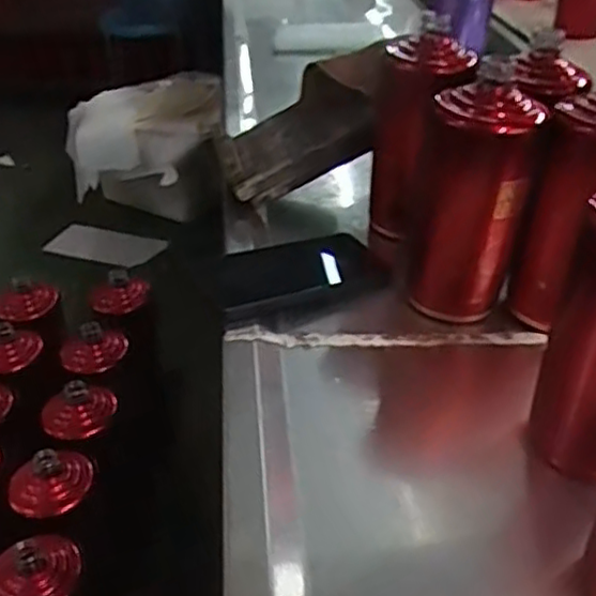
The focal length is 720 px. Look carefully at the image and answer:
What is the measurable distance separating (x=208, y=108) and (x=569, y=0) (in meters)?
1.084

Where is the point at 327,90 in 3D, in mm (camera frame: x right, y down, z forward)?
(33, -226, 790)

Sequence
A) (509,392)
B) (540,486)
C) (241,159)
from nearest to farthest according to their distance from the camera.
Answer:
1. (540,486)
2. (509,392)
3. (241,159)

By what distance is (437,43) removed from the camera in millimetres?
632

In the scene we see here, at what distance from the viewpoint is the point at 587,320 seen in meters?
0.421

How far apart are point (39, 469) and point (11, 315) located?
0.307 meters

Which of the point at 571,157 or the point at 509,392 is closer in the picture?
the point at 571,157

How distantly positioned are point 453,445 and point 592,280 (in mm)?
253

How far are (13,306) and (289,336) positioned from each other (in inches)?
20.00

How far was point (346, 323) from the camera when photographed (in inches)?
23.98

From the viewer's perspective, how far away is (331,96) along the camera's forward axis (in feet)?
2.609

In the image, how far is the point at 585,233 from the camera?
40.3cm

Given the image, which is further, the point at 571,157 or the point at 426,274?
the point at 426,274

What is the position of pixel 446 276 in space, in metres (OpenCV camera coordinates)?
(0.121, -0.017, 0.590)

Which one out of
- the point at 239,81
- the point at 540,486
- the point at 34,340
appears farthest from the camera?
the point at 239,81

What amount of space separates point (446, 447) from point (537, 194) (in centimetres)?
22.6

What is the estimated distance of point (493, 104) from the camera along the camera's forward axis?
523mm

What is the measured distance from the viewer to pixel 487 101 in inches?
20.58

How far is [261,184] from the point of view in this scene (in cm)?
71.3

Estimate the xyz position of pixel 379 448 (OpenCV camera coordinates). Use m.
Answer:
(0.069, 0.128, 0.610)

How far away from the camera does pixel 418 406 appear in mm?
598

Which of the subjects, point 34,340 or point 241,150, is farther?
point 34,340

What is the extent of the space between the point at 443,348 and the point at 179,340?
0.523 meters
